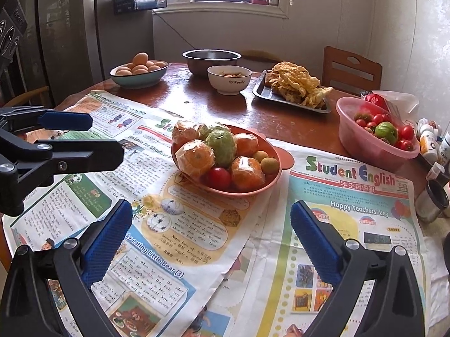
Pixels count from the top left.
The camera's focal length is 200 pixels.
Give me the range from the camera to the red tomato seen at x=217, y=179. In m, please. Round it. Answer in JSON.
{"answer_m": 0.23}

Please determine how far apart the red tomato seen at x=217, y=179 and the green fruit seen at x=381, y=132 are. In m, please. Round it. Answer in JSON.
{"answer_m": 0.29}

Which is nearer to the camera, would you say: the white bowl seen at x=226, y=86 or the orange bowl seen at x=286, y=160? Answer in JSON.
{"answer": "orange bowl"}

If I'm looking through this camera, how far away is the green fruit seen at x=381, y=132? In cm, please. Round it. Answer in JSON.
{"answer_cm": 25}

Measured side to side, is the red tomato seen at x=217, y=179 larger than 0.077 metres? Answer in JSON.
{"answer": false}

